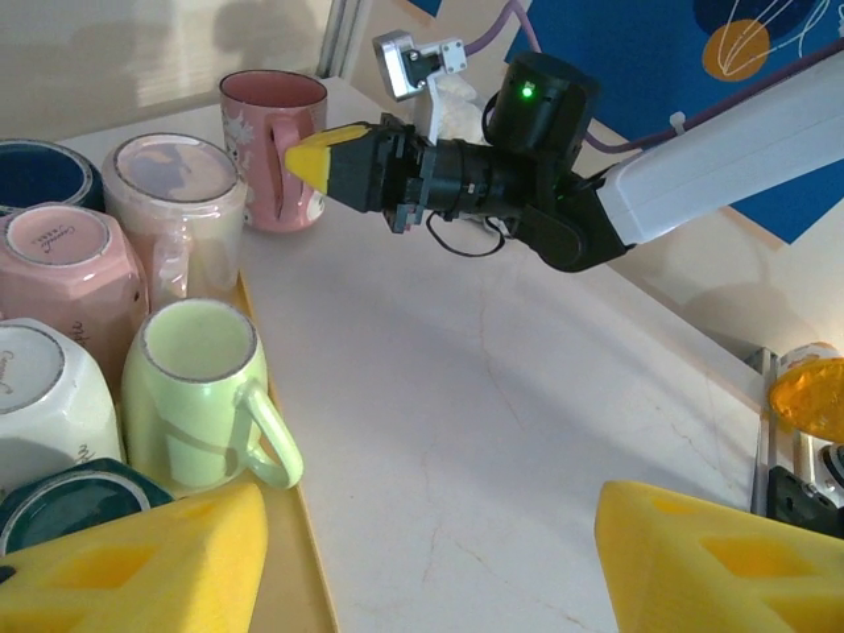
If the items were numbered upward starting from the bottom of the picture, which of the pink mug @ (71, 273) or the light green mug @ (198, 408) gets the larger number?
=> the pink mug
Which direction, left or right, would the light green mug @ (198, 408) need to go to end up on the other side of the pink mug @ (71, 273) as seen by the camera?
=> left
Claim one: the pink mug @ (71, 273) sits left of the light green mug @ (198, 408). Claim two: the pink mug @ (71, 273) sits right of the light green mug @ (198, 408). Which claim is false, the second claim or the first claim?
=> the second claim
